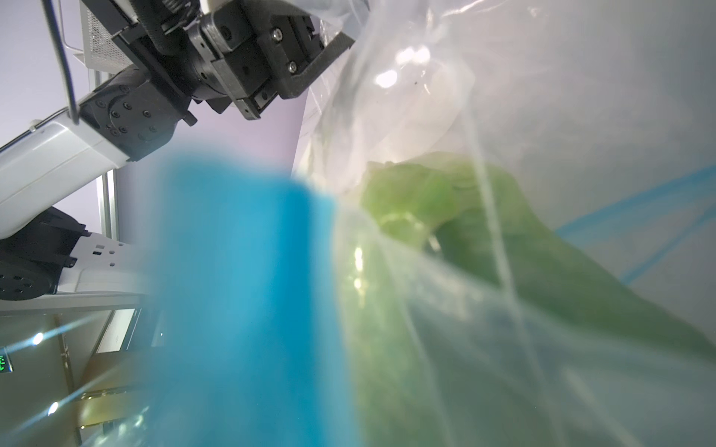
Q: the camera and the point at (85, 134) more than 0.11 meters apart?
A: Yes
